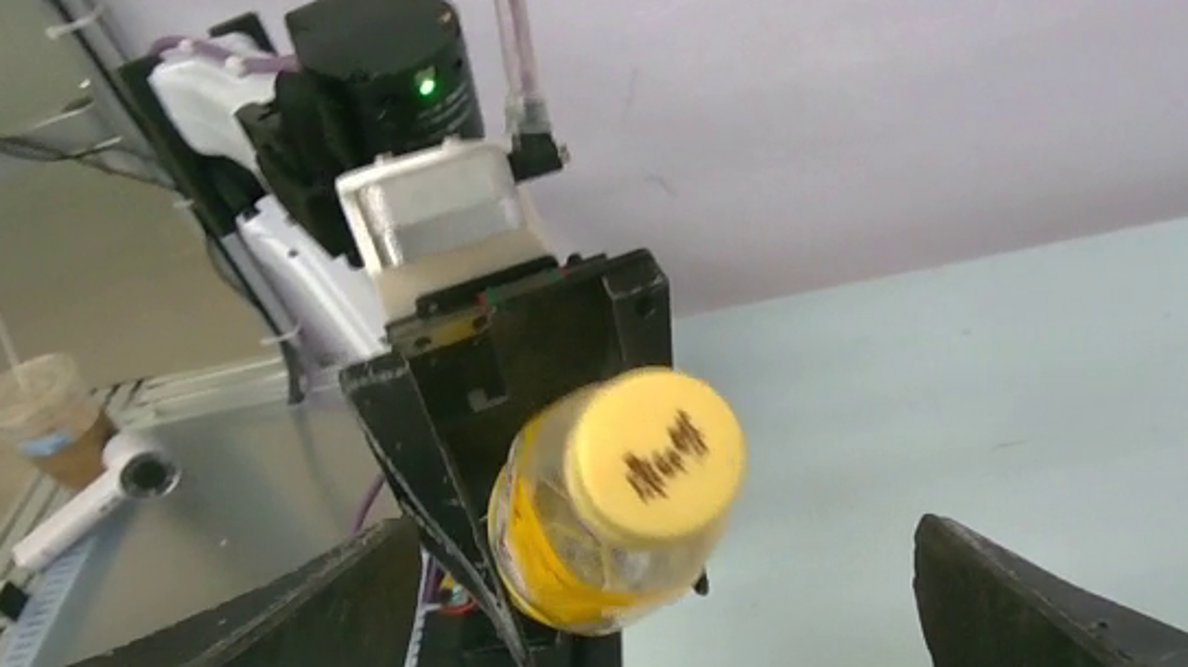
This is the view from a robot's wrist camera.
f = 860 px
Is the breadth of the yellow cap smaller than 6 centimetres?
Yep
Looking at this photo, what's the depth of the yellow cap? A rough figure will do. Spell it out.
Fifteen centimetres
